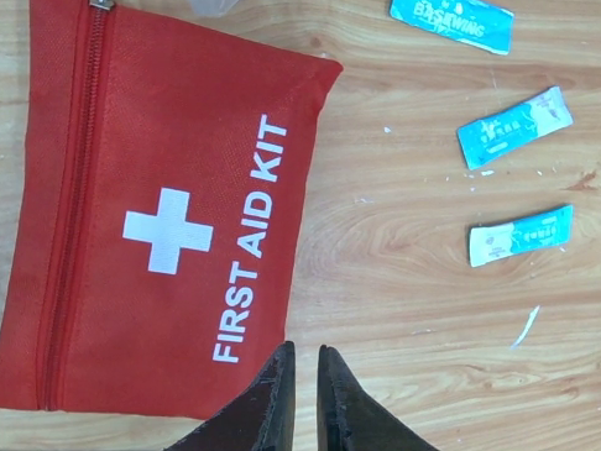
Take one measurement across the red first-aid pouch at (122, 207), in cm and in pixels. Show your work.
Physical size: about 11.8 cm
Edges: (23, 197), (298, 226)
Apparent size = sqrt((298 - 23)^2 + (226 - 197)^2) = 277 px
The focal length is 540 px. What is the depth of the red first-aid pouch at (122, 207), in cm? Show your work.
Distance from the camera = focal length * physical size / apparent size = 540 * 11.8 / 277 = 23.0 cm
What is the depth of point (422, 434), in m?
0.34
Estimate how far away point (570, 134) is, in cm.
32.9
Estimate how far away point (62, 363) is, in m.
0.23
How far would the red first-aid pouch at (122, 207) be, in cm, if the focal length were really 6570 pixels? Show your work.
Distance from the camera = focal length * physical size / apparent size = 6570 * 11.8 / 277 = 279.9 cm
